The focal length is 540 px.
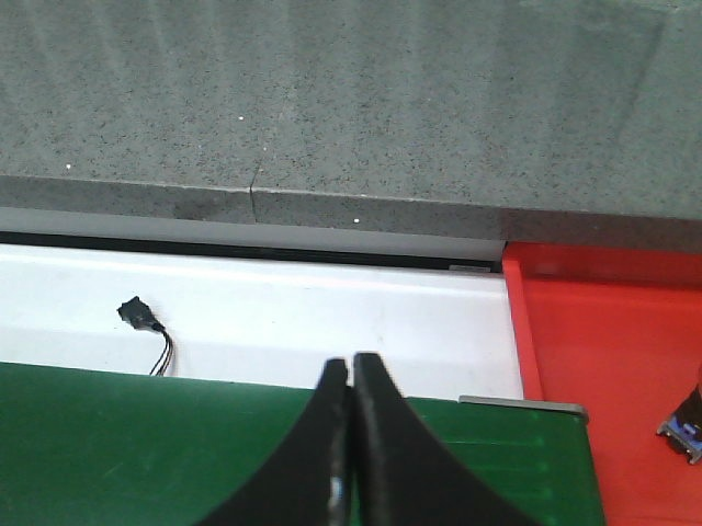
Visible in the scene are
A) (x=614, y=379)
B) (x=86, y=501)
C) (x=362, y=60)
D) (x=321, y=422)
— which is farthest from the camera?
(x=362, y=60)

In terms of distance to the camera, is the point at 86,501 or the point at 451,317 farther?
the point at 451,317

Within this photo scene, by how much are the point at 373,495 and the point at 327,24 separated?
69.7cm

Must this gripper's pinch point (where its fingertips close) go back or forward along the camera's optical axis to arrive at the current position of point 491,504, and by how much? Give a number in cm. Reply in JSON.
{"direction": "back", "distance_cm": 5.4}

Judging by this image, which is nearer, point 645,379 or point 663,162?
point 645,379

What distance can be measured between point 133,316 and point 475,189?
31.4 cm

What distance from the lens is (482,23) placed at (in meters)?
0.688

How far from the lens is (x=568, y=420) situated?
328 mm

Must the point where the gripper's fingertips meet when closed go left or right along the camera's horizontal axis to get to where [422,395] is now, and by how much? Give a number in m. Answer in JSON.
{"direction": "right", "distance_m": 0.053}

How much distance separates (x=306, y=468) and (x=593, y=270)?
1.510 ft

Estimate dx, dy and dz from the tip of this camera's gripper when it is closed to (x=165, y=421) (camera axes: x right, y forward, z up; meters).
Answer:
(-0.117, 0.216, -0.073)

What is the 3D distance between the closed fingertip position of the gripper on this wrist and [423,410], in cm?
23.0

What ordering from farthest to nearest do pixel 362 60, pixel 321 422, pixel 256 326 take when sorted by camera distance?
pixel 362 60
pixel 256 326
pixel 321 422

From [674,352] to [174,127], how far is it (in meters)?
0.483

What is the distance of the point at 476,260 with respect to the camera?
50.6cm

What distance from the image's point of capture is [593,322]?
45.8cm

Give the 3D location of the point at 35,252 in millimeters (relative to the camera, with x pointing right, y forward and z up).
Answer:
(-315, 535, -1)

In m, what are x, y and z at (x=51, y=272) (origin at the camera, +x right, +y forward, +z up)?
(-0.289, 0.516, -0.020)

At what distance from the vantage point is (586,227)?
17.21 inches

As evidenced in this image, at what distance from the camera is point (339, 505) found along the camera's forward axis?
2.58 inches

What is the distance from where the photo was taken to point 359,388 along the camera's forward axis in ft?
0.318

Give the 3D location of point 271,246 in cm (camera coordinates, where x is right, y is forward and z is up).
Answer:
(-8.0, 52.0, 0.6)

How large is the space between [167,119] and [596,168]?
0.403 m

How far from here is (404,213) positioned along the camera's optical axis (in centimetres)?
45.1

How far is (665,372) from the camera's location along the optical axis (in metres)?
0.424

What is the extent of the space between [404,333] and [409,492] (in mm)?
398
